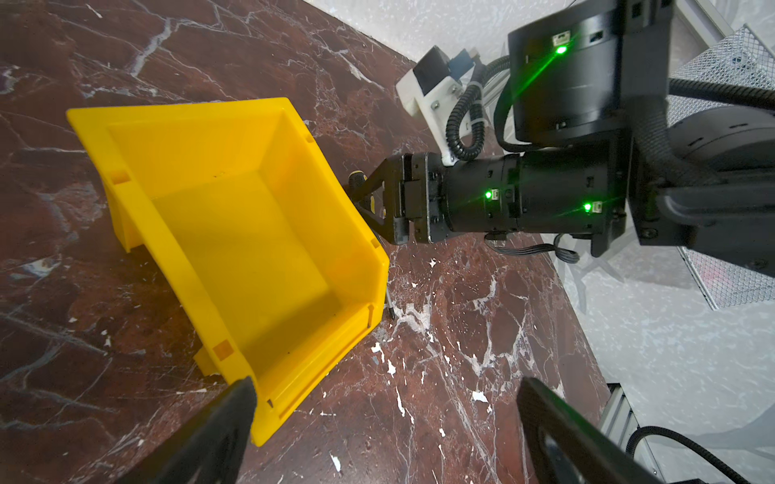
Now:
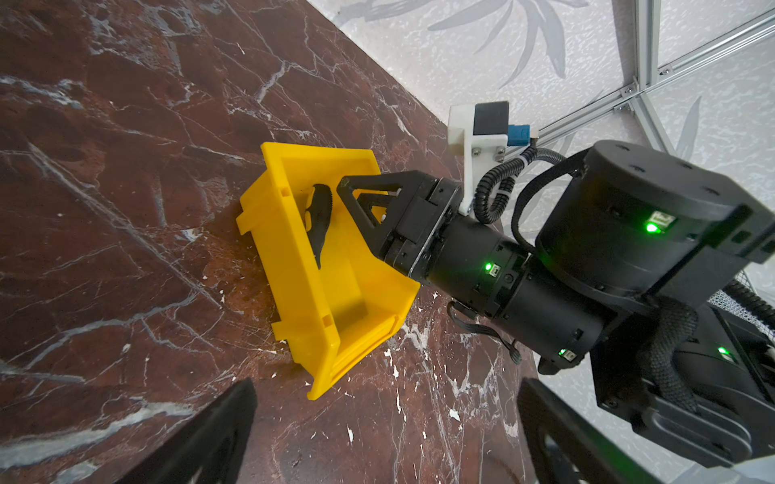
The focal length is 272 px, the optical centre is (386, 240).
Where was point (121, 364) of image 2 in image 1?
out of view
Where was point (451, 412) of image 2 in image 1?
[474, 394]
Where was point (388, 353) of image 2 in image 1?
[377, 348]
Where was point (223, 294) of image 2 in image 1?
[107, 335]
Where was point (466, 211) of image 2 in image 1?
moved
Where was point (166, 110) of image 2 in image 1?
out of view
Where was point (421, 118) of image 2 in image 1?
[383, 60]
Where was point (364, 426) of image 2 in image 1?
[355, 446]
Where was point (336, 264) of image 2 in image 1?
[287, 257]
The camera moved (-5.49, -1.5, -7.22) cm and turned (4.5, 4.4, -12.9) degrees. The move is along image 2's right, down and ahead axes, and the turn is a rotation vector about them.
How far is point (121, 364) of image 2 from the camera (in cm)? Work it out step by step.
Same point in image 1: out of view, so can't triangulate
Depth by eye ≈ 16.4 cm
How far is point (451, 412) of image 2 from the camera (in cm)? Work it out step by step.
Same point in image 1: (474, 394)
Lens distortion: small, but non-square pixels can throw off triangulation
Depth by eye ≈ 38.2 cm
